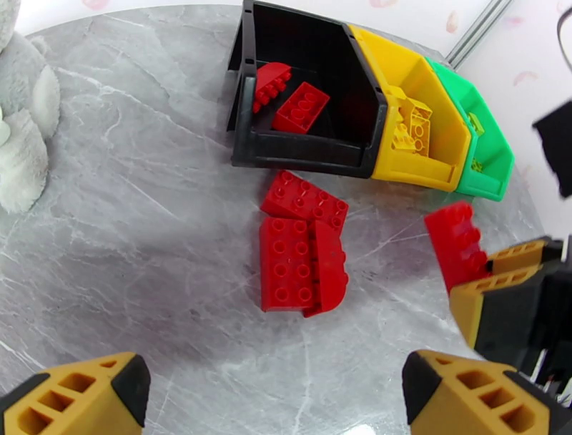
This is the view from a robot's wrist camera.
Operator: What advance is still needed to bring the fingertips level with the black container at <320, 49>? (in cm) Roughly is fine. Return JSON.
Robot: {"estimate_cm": 30}
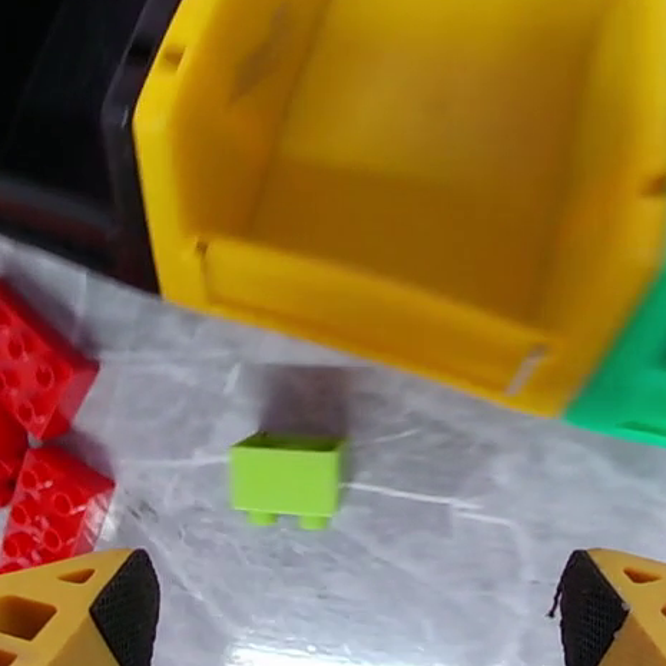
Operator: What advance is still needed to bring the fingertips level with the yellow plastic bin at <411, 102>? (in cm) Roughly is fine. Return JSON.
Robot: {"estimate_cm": 15}
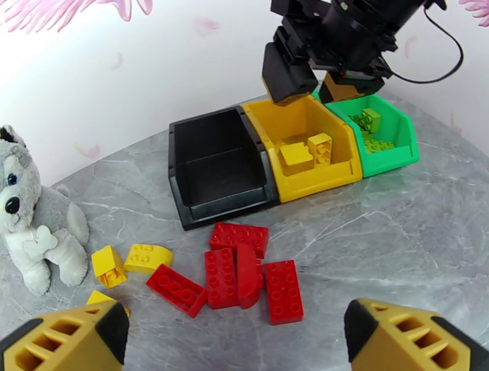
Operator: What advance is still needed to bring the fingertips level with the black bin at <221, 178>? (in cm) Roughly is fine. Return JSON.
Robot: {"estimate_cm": 30}
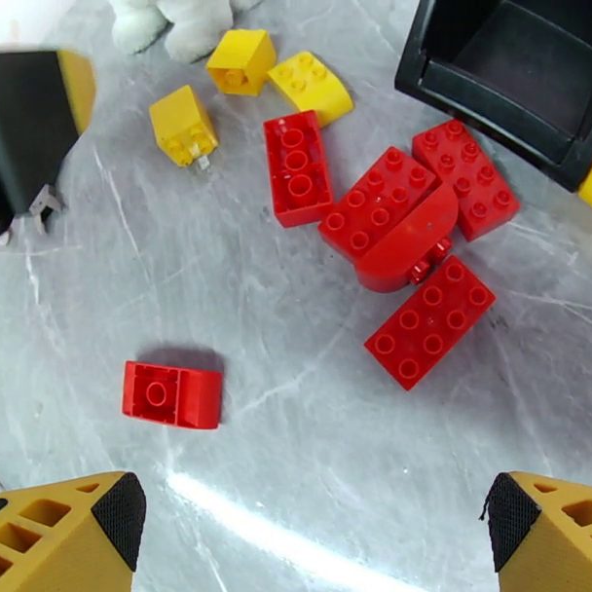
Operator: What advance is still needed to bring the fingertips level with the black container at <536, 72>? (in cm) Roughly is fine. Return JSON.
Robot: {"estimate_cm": 21}
